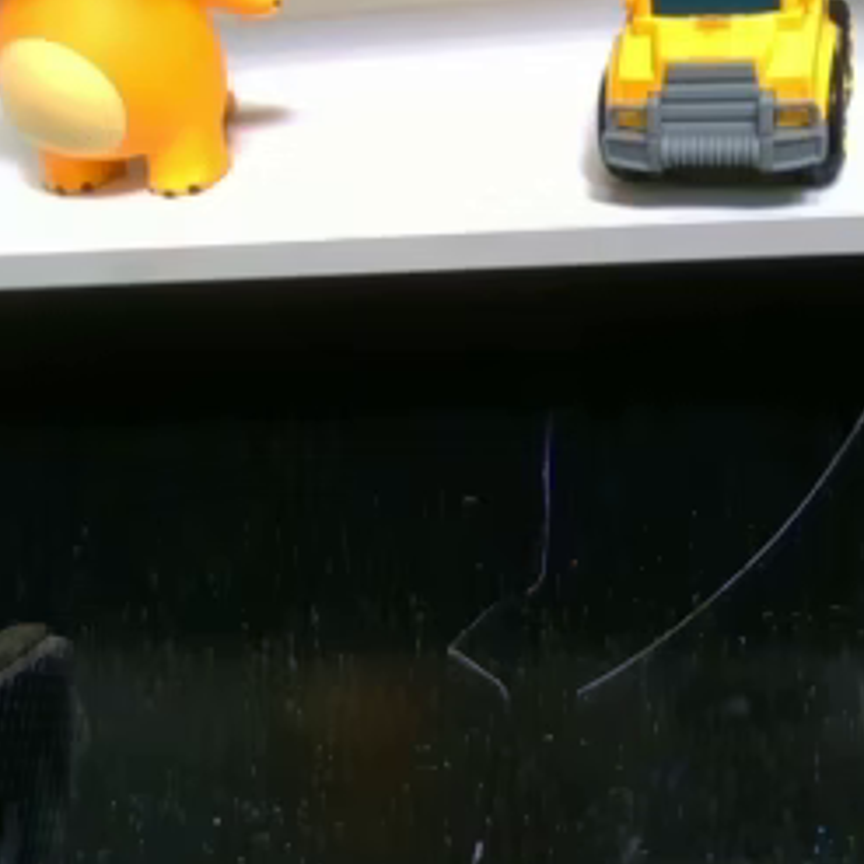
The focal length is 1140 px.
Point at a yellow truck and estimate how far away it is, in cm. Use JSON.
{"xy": [725, 22], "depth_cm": 29.3}
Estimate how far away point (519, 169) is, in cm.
33.2
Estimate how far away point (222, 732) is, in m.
0.293
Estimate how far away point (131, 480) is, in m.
0.390
